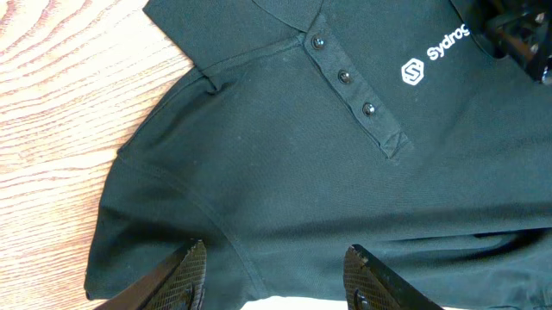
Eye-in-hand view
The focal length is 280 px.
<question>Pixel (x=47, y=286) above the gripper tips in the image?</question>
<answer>No.</answer>
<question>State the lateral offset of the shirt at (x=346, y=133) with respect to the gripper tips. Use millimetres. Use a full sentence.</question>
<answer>The lateral offset of the shirt at (x=346, y=133) from the gripper fingertips is 66 millimetres to the right.</answer>
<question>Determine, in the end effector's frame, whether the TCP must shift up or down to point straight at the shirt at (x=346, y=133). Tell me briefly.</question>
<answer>You'd move down.</answer>
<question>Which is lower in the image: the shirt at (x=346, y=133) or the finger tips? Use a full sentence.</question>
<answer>In the image, the finger tips appear lower than the shirt at (x=346, y=133).</answer>
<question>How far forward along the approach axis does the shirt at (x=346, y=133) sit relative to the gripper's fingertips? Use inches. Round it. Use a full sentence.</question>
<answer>The forward distance from the fingertips along the gripper's axis to the shirt at (x=346, y=133) is 7 inches.</answer>
